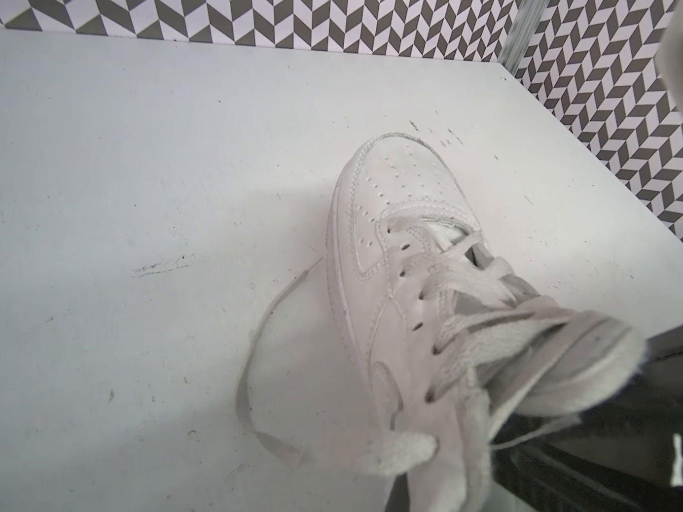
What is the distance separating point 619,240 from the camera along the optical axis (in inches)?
14.60

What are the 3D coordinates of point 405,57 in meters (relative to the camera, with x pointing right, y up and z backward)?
(0.110, 0.302, -0.548)

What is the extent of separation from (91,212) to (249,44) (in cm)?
31.0

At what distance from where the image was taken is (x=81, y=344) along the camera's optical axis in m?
0.214

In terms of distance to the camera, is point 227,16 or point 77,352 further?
point 227,16

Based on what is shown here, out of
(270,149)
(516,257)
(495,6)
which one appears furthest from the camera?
(495,6)

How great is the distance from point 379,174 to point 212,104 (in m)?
0.260

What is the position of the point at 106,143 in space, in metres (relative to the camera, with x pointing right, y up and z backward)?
(-0.183, 0.083, -0.313)

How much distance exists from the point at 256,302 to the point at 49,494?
0.124 m

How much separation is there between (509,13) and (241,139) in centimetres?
58.2

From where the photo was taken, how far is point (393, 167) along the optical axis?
0.190 m

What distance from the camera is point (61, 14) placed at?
40.1 centimetres

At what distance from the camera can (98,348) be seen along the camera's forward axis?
0.214m

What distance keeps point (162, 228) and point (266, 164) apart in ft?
0.347

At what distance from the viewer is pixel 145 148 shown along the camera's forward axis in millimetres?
318

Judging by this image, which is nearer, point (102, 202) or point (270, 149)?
point (102, 202)

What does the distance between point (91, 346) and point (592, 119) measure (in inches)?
29.16

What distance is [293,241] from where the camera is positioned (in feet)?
0.921

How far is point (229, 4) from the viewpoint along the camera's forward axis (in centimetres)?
44.1

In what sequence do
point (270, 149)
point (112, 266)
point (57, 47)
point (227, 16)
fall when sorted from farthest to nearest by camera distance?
point (227, 16), point (57, 47), point (270, 149), point (112, 266)

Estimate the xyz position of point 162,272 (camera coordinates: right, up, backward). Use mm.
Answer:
(-116, -12, -248)

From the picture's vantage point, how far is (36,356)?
0.682 feet

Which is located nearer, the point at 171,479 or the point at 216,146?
the point at 171,479
